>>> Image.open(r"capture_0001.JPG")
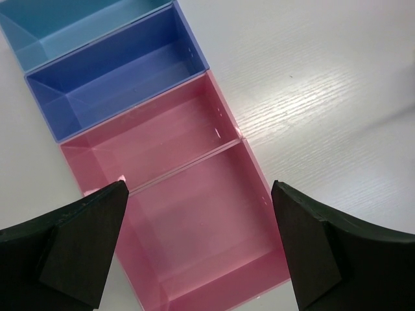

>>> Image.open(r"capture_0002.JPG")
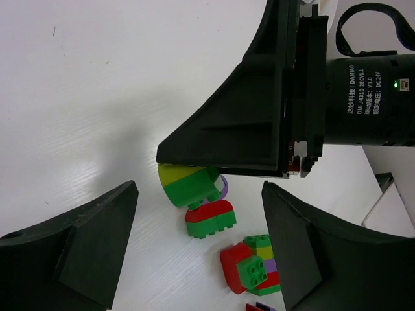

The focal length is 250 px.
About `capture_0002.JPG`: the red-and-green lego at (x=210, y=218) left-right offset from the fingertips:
Right 0.8 centimeters.
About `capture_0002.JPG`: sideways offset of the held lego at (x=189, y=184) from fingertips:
Left 0.7 centimeters.
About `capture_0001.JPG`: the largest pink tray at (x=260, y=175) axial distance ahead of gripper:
6.2 centimeters.
